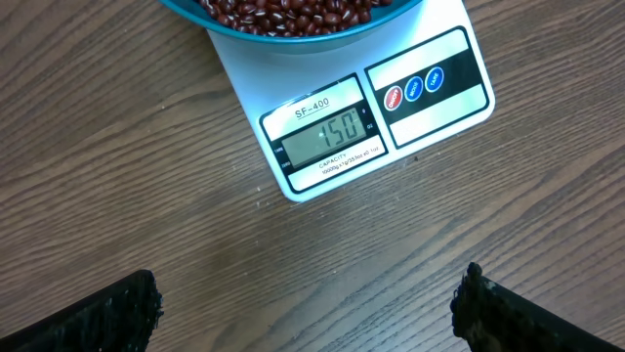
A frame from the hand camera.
the display at (330, 135) approach depth from the gripper tips: 0.13m.
finger alignment to the display at (330, 135): Right: 0.01m, then up: 0.01m.
left or right from the jaws to the scale at (350, 106): Right.
end effector to the scale at (350, 106) axial: 0.13m.
